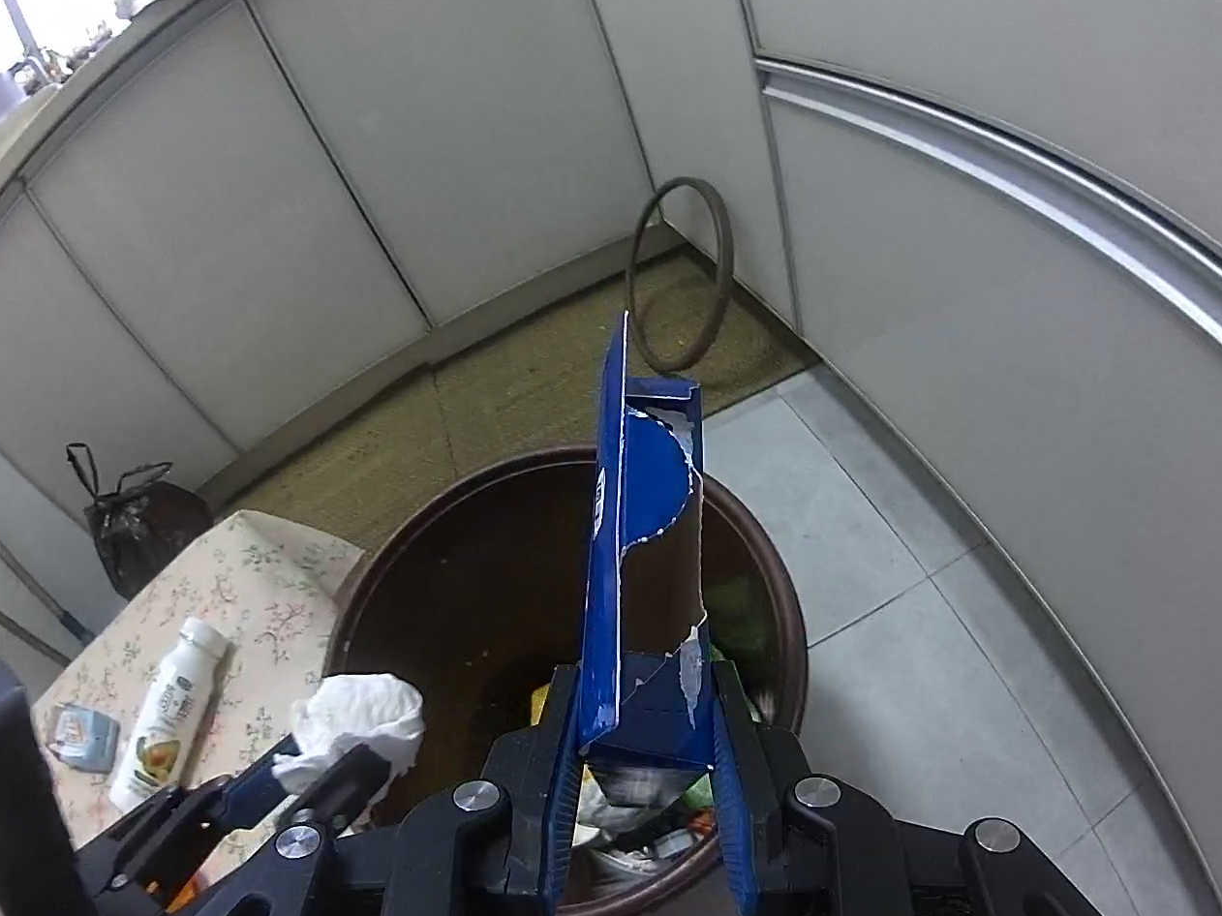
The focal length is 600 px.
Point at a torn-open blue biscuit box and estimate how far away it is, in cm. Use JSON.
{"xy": [644, 681], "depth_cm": 10.2}
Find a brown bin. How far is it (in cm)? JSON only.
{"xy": [467, 602], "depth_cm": 39.1}
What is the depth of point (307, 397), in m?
0.840
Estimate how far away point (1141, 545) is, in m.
0.267
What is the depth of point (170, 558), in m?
0.703
